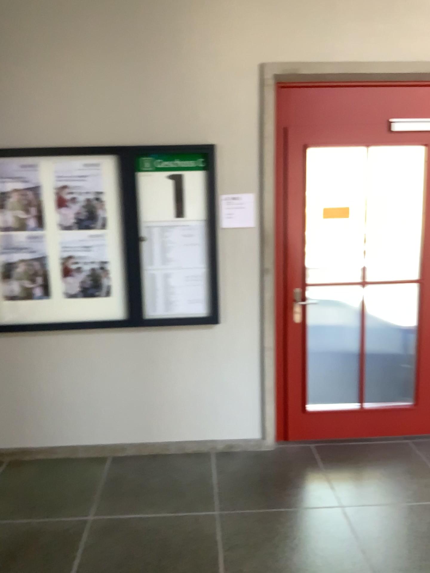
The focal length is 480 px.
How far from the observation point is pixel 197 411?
3.24 metres

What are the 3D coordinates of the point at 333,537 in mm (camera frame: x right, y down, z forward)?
(592, 1272, 2387)

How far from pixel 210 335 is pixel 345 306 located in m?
0.91

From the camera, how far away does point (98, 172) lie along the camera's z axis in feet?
9.73

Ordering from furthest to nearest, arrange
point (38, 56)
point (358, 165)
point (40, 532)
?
point (358, 165), point (38, 56), point (40, 532)

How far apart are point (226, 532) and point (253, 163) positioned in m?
2.08

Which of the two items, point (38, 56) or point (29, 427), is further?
point (29, 427)

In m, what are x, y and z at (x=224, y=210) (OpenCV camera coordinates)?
(0.06, -0.44, 3.01)

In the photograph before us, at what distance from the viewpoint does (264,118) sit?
297 centimetres

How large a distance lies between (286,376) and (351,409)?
52 centimetres

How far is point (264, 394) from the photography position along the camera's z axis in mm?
3258

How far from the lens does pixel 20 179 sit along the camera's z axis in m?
2.96

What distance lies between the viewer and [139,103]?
2910mm

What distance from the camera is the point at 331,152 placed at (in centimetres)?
307

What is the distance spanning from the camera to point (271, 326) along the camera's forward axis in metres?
3.21

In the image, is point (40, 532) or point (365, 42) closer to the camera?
point (40, 532)

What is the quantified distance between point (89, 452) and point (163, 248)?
4.72 feet

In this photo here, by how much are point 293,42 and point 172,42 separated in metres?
0.72

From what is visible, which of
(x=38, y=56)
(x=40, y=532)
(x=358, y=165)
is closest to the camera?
(x=40, y=532)

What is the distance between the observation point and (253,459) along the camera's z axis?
3.13 meters

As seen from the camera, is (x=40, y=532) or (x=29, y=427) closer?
(x=40, y=532)

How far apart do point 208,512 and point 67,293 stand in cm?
155

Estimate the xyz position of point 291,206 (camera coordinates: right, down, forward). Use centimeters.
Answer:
(50, -48, 312)
